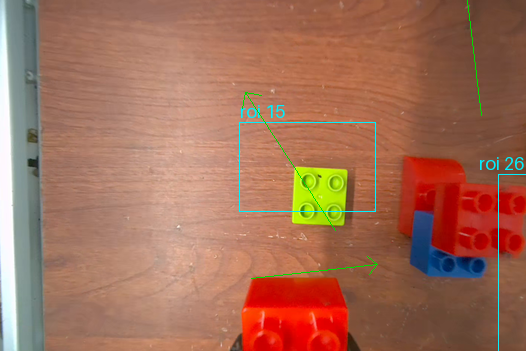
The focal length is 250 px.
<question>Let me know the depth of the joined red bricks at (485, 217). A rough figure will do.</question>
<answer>12 centimetres</answer>
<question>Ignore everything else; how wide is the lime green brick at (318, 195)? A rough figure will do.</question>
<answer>3 centimetres</answer>
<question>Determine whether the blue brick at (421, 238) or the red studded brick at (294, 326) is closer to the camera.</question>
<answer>the red studded brick</answer>
